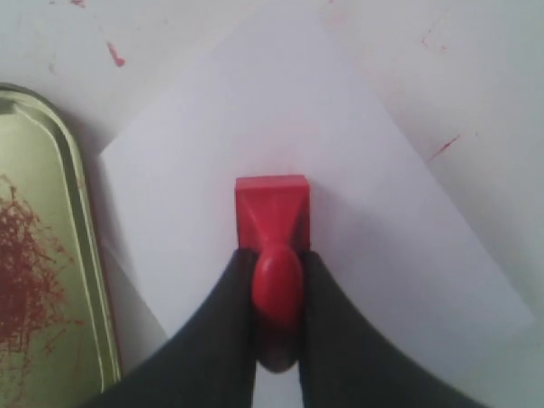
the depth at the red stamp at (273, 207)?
10.7 centimeters or so.
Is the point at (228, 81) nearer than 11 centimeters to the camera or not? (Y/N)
N
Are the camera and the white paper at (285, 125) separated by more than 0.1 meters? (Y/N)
Y
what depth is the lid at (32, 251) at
That's 15.8 centimeters.
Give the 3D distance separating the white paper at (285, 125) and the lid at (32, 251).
About 9.9 centimeters.
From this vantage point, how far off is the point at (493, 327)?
Roughly 17.3 centimeters from the viewpoint.
